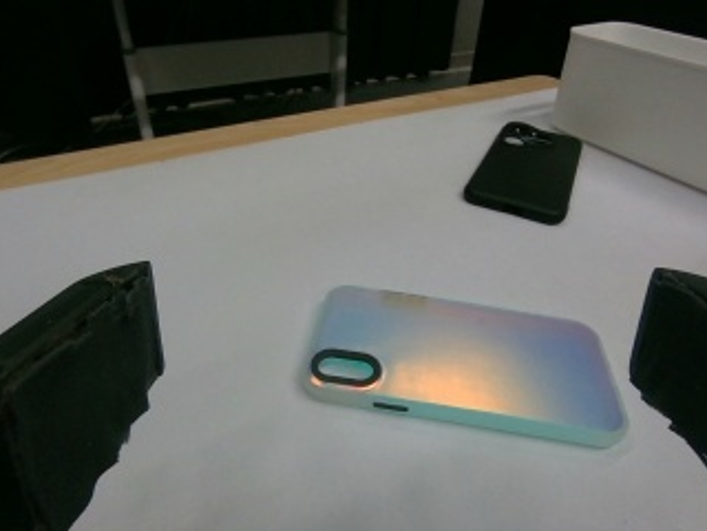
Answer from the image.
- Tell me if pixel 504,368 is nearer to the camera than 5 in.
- no
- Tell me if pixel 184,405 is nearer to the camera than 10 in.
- yes
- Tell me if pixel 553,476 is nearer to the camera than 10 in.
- yes
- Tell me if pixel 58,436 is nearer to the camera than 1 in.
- no
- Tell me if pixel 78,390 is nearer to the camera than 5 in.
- yes
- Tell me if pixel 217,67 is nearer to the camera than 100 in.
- yes
